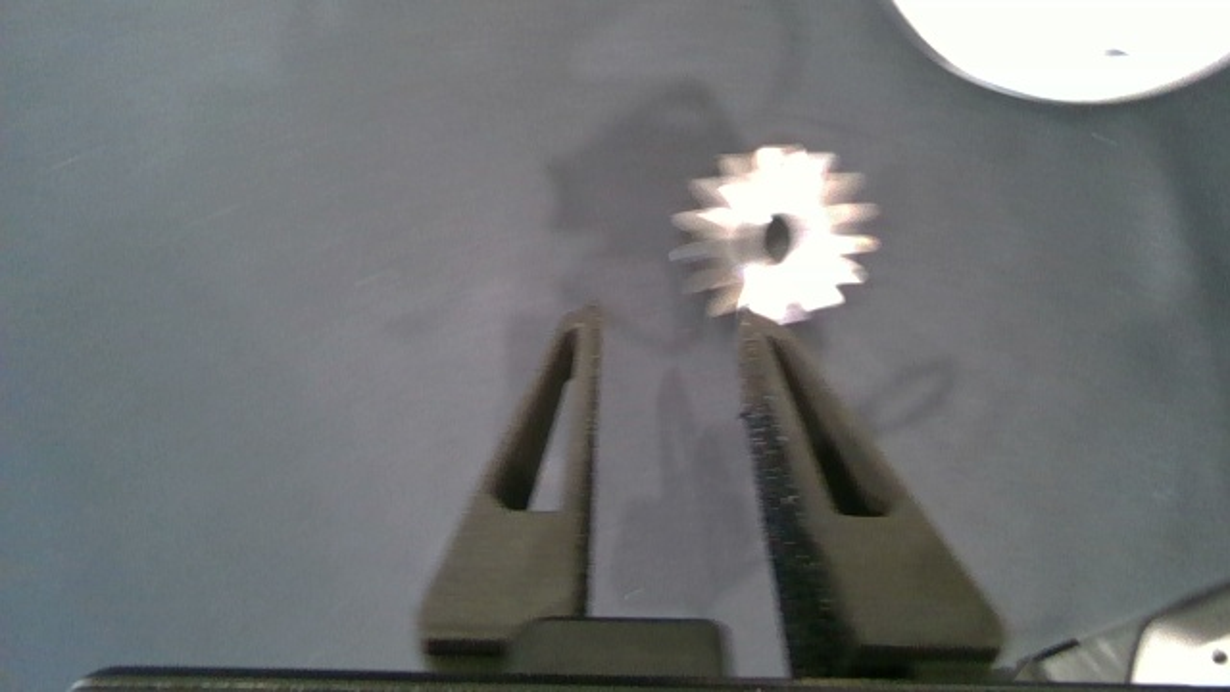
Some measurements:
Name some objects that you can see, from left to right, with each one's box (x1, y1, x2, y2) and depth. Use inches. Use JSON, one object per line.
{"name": "metal gear", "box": [669, 146, 878, 323], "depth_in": 6.9}
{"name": "white round plate", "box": [894, 0, 1230, 104], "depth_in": 7.3}

